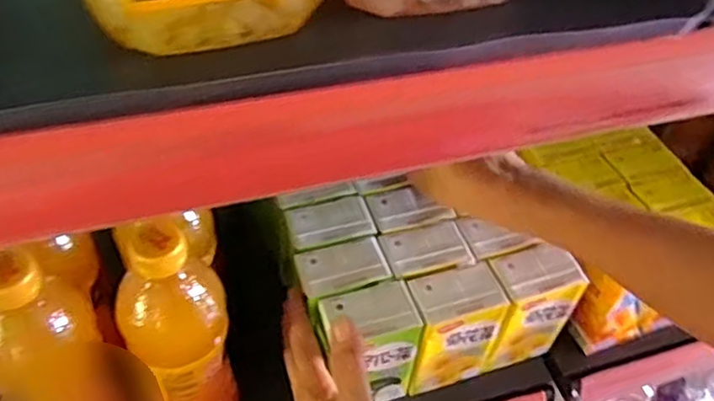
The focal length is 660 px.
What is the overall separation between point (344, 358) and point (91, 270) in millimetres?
187

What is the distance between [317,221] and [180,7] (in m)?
0.300

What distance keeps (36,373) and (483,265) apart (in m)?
0.305

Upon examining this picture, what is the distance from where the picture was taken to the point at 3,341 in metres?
0.359

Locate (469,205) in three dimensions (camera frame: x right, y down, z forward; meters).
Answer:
(0.079, 0.004, 0.464)

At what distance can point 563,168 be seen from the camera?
22.68 inches

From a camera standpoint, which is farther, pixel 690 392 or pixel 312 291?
pixel 690 392

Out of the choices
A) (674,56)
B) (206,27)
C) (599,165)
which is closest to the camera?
(206,27)

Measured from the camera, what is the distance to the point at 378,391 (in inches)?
20.27

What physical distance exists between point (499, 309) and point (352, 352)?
0.132 m

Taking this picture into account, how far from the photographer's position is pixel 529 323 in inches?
20.15

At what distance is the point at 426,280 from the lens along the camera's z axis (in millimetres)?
479

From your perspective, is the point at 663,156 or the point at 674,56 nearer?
the point at 674,56

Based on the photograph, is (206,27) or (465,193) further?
(465,193)

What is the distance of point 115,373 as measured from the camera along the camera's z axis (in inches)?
16.13

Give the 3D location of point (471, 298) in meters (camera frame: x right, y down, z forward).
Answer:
(0.082, 0.070, 0.470)

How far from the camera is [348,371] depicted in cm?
39.6

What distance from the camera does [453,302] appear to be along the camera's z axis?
1.536ft

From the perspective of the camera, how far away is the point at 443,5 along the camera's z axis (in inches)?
10.74

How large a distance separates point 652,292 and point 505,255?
0.373 feet

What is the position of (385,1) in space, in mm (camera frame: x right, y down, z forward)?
(11, -81, 267)

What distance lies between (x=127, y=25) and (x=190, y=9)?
2.2cm

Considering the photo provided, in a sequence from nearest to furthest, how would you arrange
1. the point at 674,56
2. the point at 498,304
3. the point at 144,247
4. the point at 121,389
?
the point at 674,56 → the point at 144,247 → the point at 121,389 → the point at 498,304
